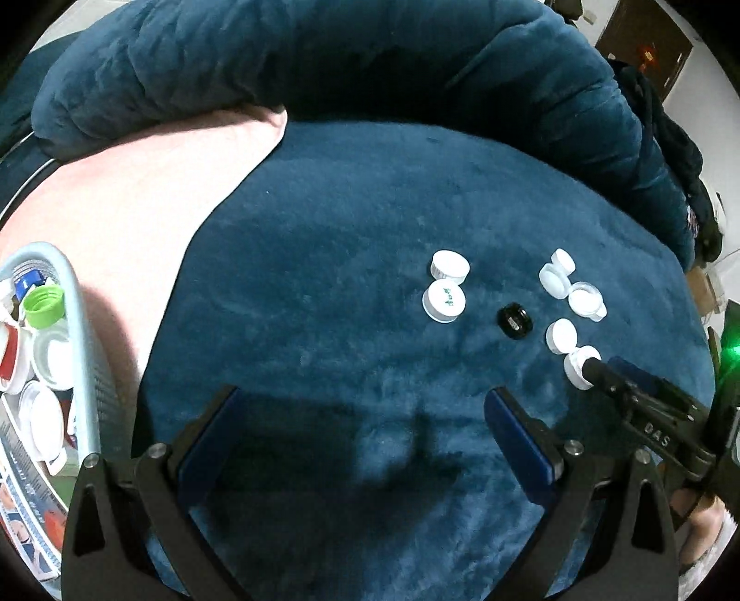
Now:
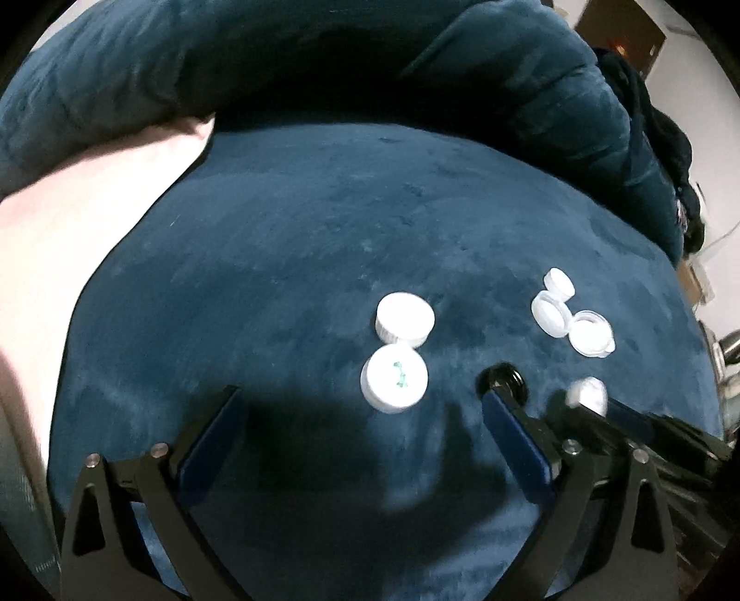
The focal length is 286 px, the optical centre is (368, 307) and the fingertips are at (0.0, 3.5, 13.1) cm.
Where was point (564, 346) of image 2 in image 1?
[563, 305]
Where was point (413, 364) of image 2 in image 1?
[456, 291]
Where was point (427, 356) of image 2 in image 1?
[464, 290]
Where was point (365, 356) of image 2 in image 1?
[424, 287]
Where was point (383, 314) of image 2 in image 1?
[436, 260]
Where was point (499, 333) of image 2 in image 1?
[513, 286]
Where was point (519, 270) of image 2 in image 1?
[531, 248]
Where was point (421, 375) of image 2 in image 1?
[461, 299]
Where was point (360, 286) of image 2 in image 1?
[418, 246]
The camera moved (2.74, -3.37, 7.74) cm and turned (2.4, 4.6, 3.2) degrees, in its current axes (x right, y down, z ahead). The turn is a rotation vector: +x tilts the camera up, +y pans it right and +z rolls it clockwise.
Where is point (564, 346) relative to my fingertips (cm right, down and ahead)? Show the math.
Same point in image 1: (563, 305)
Lens distortion: too large to triangulate
Estimated depth ≈ 19.1 cm
Right of the camera ≈ 15.9 cm
Down from the camera ≈ 3.2 cm
Offset = (right, down, depth) - fingertips = (15.9, 3.2, 19.1) - (0.0, 3.5, 13.1) = (15.9, -0.3, 6.0) cm
Between the fingers? no
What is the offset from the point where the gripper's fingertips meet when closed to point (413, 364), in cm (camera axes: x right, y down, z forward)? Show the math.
Same point in image 1: (456, 291)
Lens distortion: small
With the camera's turn undone = (456, 291) rotated by (-2.4, -4.6, -3.2) degrees = (431, 299)
Parallax in y = 299 - 364 = -65 px
Pixels from centre = 299 - 307 = -8 px
Depth = (focal length × move down - pixels from centre × move ahead) / parallax = (286 × (-3.37) - (-8) × 7.74) / (-65) = (-963.82 - (-61.92)) / (-65) = -901.9 / (-65) = 13.9 cm
Right of the camera = (x - centre x) × depth / focal length = (413 - 368) × 13.9 / 286 = 2.2 cm
Down from the camera = (y - centre y) × depth / focal length = (364 - 307) × 13.9 / 286 = 2.8 cm
Offset = (right, down, depth) - fingertips = (2.2, 2.8, 13.9) - (0.0, 3.5, 13.1) = (2.2, -0.7, 0.8) cm
Between the fingers? maybe
